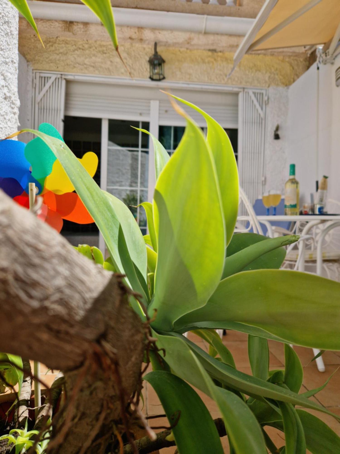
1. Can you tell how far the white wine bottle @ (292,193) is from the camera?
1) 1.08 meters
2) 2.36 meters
2)
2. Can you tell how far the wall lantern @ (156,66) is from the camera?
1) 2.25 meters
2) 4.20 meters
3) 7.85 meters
2)
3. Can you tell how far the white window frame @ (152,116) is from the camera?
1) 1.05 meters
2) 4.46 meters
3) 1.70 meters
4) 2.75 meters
2)
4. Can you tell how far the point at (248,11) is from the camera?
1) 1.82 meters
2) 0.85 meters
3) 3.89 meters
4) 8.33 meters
3)
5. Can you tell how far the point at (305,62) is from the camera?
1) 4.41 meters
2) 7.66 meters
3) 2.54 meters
1)
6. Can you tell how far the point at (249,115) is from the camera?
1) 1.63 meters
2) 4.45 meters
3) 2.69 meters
2)
